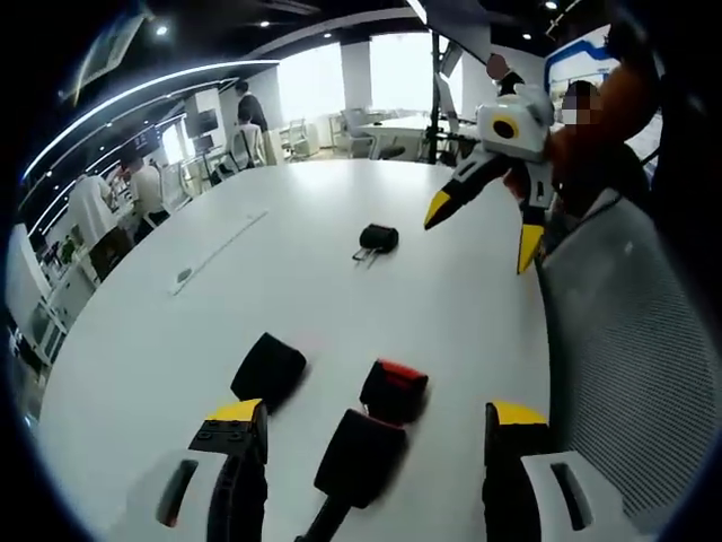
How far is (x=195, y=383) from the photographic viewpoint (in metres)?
0.21

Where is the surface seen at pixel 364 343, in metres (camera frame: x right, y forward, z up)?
(-0.008, 0.247, -0.058)

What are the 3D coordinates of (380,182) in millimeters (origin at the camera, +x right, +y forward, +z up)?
(22, 590, 282)

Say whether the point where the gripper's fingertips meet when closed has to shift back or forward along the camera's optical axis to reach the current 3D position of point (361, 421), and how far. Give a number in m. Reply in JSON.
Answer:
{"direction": "forward", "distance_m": 0.045}

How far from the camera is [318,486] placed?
129 mm

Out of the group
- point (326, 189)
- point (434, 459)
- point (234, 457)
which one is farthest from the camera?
point (326, 189)

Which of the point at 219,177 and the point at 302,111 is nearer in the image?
the point at 219,177

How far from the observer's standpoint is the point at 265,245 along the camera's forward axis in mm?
406

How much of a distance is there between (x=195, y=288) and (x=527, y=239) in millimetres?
483

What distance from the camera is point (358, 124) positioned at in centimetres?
219.6

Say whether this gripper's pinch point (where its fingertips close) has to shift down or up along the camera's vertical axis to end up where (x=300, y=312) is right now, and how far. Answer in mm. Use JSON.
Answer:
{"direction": "up", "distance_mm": 30}

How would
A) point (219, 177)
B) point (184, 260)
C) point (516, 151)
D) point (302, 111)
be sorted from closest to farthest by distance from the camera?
point (516, 151)
point (184, 260)
point (219, 177)
point (302, 111)

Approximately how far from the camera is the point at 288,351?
0.21m

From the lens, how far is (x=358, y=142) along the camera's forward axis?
2102 mm

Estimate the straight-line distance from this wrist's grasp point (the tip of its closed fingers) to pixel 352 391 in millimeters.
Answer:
104

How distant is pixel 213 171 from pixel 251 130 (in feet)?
2.73

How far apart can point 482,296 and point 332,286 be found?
19.6 cm

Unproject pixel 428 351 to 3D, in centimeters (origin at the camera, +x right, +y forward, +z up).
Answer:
(5.7, 23.5, -6.5)

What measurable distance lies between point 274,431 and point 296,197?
544 millimetres

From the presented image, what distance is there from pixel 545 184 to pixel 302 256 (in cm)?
34.9

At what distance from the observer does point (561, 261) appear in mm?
263

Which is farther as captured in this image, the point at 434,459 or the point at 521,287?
the point at 521,287

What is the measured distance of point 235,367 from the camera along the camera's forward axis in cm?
23.0

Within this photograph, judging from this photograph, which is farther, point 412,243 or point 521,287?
point 412,243

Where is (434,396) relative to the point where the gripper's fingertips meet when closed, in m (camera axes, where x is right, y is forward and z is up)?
(0.054, 0.084, -0.041)

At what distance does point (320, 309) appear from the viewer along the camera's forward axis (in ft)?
0.94

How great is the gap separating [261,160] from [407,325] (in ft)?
10.60
